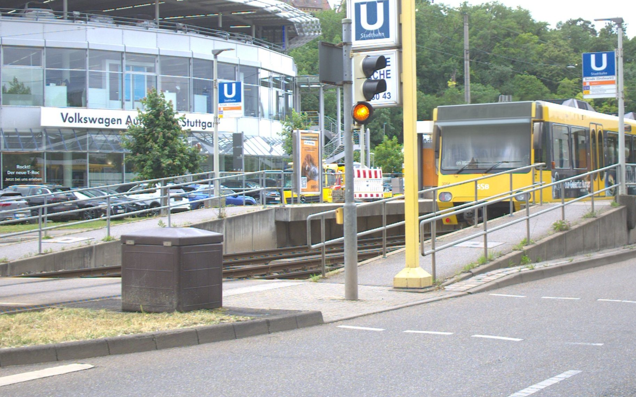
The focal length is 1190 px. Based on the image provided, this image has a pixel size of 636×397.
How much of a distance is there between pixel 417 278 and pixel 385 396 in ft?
24.4

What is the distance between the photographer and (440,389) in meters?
8.47

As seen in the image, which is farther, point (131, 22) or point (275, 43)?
point (275, 43)

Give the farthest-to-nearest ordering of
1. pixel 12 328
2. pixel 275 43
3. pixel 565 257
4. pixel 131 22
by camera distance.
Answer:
pixel 275 43, pixel 131 22, pixel 565 257, pixel 12 328

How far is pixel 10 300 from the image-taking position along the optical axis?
46.4 ft

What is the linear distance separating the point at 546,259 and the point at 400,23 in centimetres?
593

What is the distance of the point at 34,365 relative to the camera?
9122 millimetres

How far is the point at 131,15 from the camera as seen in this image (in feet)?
219

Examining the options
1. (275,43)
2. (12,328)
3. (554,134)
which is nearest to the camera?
(12,328)

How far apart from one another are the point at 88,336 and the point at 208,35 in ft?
200

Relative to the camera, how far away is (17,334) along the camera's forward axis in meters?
9.94

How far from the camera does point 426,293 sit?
50.4 feet

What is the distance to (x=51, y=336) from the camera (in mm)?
9915

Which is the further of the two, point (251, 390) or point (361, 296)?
point (361, 296)

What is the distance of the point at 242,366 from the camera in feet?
30.7

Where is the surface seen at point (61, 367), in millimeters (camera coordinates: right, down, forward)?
(-1938, 1268, 8995)

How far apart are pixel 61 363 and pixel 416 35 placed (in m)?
8.00

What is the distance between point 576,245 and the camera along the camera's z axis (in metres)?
21.5

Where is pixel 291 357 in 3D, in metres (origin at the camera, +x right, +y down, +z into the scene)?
(-0.22, 1.31, 9.89)

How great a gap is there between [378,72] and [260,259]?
9894mm

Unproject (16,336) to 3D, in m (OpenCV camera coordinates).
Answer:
(-2.49, 1.13, 9.83)

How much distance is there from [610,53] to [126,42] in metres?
43.4

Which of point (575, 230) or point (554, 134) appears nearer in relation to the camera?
point (575, 230)
